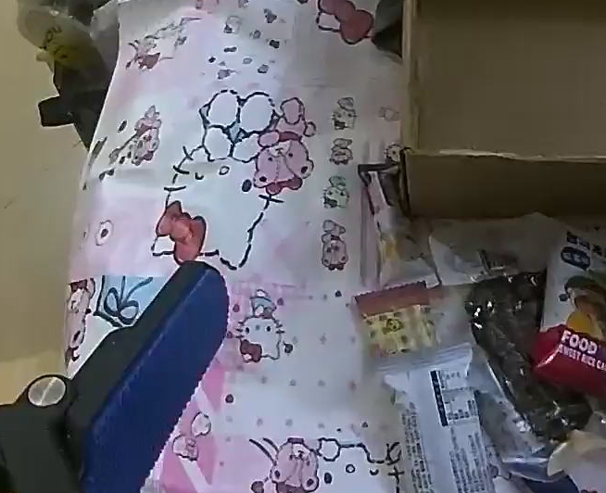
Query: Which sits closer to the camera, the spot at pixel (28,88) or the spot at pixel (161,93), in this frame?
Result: That's the spot at pixel (161,93).
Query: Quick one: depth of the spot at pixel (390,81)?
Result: Around 15.0 inches.
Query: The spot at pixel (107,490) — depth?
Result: Depth: 3.1 inches.
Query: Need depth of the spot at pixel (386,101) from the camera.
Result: Approximately 14.6 inches.
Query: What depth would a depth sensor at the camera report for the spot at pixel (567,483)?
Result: Roughly 9.0 inches from the viewpoint.
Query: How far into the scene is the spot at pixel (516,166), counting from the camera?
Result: Estimated at 9.2 inches.
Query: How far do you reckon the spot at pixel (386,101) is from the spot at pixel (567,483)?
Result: It comes to 10.3 inches.
